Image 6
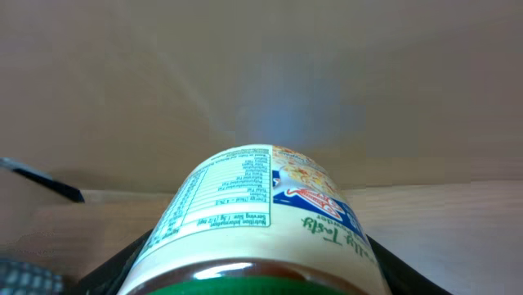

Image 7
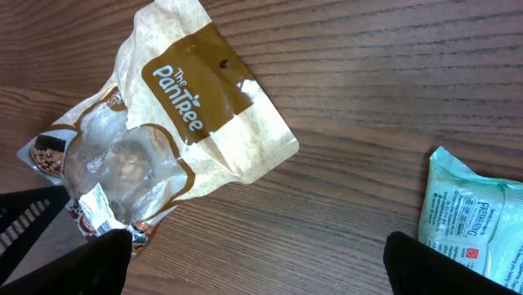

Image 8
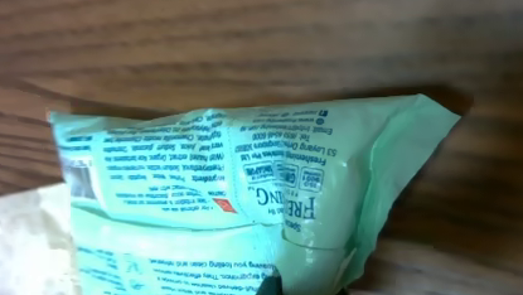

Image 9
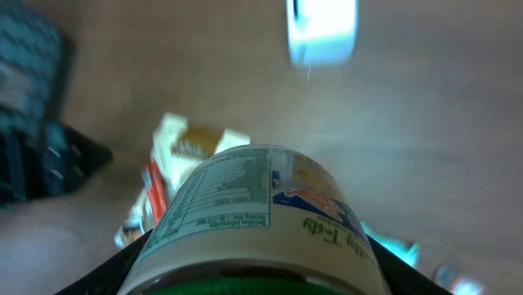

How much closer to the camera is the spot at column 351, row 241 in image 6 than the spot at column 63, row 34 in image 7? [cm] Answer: 19.4
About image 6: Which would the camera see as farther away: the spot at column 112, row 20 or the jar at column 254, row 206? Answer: spot at column 112, row 20
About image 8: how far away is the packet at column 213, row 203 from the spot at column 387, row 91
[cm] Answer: 5.6
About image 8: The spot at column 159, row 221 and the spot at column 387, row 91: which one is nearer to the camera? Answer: spot at column 387, row 91
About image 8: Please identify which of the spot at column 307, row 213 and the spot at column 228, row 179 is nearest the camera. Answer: spot at column 307, row 213
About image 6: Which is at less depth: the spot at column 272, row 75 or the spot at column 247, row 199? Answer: spot at column 247, row 199
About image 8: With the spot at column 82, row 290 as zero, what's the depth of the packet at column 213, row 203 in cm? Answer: -4.2
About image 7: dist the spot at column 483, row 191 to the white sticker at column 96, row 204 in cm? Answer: 27.6
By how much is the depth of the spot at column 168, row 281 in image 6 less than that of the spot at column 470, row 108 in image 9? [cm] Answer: 29.9
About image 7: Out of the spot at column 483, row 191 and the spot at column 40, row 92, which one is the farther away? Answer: spot at column 40, row 92
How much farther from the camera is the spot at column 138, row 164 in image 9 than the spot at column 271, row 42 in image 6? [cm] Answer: 19.0
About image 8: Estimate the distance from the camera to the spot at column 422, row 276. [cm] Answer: 10.7
